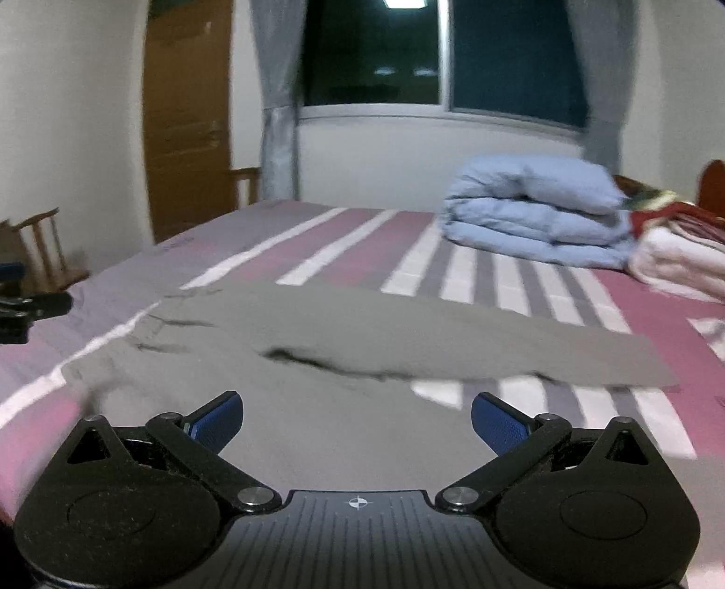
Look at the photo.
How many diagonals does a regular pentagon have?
A regular pentagon has five diagonals.

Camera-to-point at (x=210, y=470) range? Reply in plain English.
The point at (x=210, y=470) sits 6.1 cm from the camera.

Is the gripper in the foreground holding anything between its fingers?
No, nothing

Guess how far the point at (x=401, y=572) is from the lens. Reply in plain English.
The camera is separated from the point at (x=401, y=572) by 3.7 cm.

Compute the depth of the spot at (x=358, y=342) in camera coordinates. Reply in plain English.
In camera coordinates, the spot at (x=358, y=342) has a depth of 44.1 cm.

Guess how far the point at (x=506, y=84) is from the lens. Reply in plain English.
The point at (x=506, y=84) sits 140.8 cm from the camera.

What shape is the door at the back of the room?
The door is a tall rectangle.

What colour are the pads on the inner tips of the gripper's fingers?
Blue

